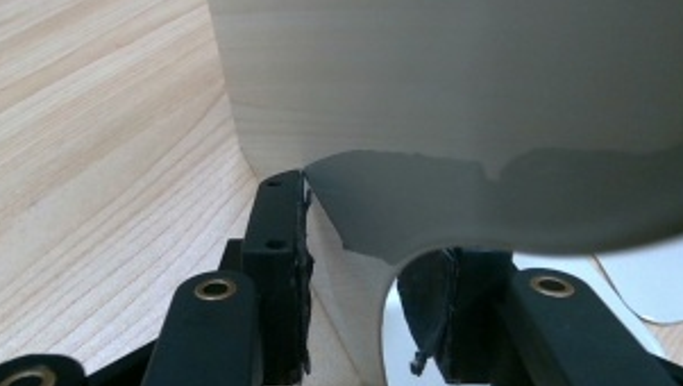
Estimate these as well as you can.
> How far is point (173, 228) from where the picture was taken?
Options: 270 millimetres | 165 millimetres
165 millimetres
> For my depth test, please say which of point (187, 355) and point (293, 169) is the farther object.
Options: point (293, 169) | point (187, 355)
point (293, 169)
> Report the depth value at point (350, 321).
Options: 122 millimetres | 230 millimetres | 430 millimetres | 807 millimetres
122 millimetres
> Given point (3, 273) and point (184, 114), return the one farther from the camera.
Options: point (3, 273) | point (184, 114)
point (184, 114)
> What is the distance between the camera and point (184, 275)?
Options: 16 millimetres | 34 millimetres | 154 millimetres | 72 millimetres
154 millimetres
